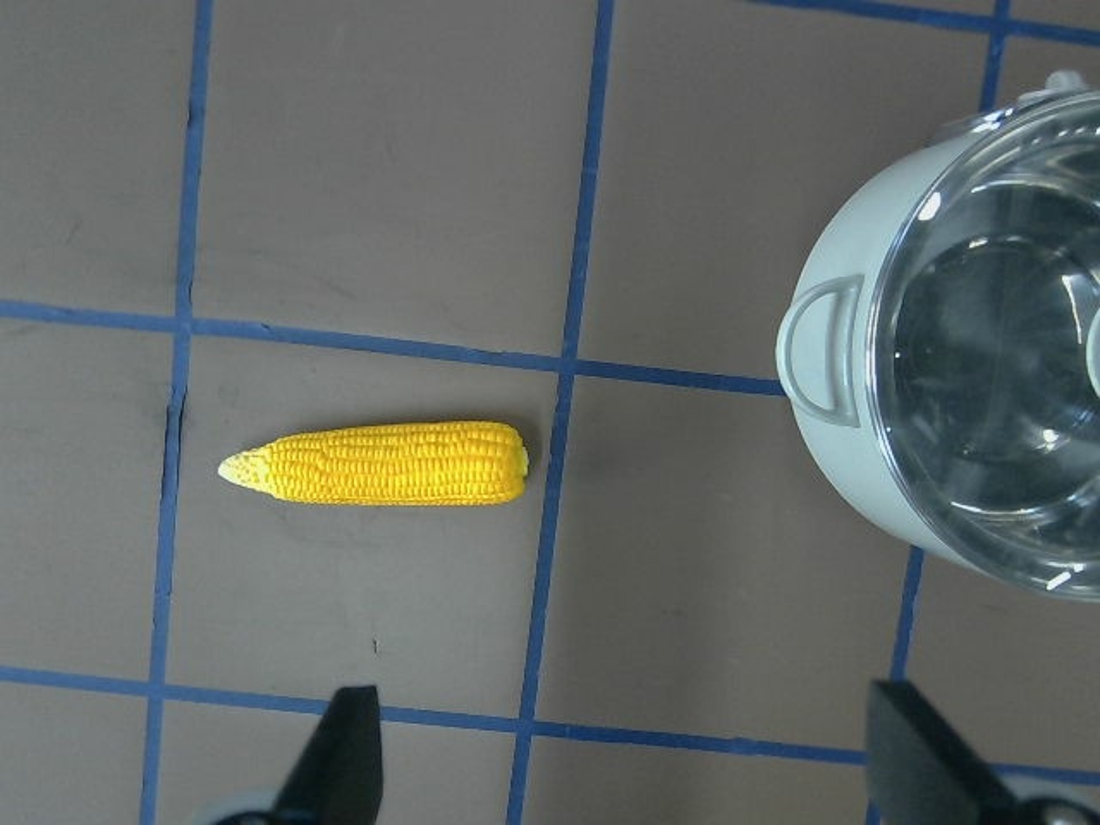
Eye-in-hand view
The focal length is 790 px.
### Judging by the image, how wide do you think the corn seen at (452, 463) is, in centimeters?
About 4.5 centimeters

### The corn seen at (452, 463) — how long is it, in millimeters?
About 182 millimeters

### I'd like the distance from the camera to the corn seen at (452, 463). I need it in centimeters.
About 45.5 centimeters

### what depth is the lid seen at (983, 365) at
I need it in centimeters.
About 46.0 centimeters

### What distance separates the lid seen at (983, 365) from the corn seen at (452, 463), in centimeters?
About 31.2 centimeters

